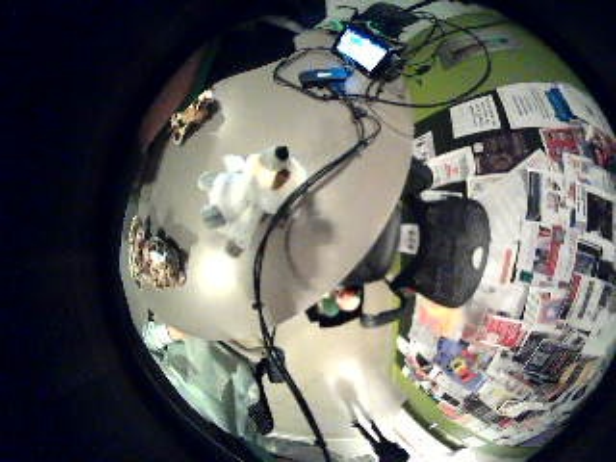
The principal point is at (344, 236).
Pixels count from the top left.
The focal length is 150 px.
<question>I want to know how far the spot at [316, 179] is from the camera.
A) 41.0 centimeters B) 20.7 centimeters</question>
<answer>B) 20.7 centimeters</answer>
